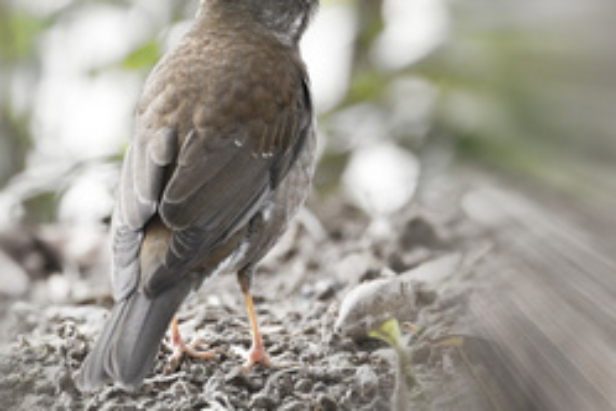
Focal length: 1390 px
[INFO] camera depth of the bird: 67.3 cm
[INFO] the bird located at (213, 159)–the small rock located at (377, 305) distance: 13.0 cm
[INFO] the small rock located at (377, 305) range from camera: 57.8 cm
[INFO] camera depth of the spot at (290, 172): 69.5 cm
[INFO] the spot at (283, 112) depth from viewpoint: 71.2 cm
